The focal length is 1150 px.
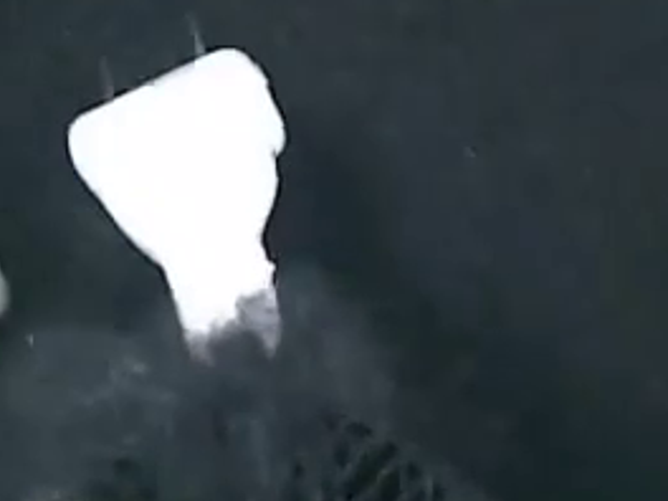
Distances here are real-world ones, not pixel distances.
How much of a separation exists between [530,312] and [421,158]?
2.9 cm

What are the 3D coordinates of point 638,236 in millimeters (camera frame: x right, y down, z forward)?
(47, -2, 179)

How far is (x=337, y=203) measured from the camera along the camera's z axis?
0.558 feet

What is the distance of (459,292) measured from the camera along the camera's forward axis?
0.174m

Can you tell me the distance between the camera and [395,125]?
0.171m

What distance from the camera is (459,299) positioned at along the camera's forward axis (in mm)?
174

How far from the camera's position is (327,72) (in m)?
0.169

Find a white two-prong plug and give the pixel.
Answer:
[180,170]

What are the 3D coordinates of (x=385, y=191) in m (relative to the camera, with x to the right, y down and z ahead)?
(0.008, -0.009, 0.171)

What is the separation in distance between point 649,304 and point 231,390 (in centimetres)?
8.1

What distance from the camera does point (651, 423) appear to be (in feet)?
0.589

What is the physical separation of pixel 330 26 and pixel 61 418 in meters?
0.069

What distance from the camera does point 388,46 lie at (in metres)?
0.171

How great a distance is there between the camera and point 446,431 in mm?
174
